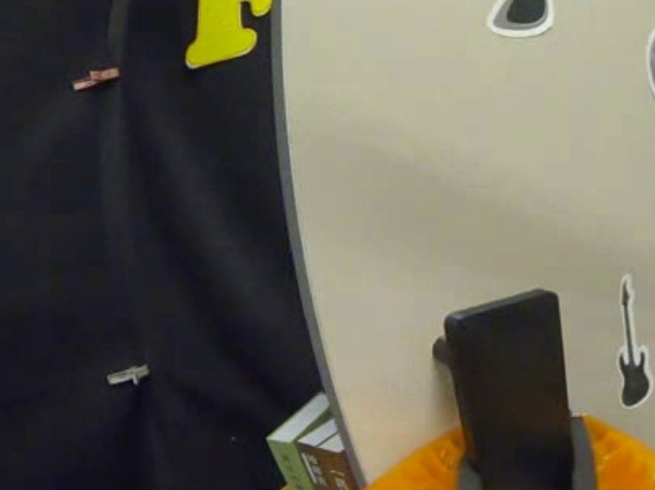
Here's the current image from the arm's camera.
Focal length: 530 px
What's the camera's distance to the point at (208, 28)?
Approximately 95.9 centimeters.

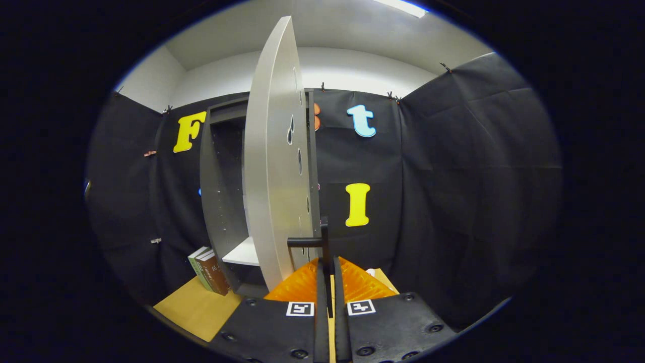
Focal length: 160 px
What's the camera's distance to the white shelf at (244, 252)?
Approximately 52.0 centimeters.

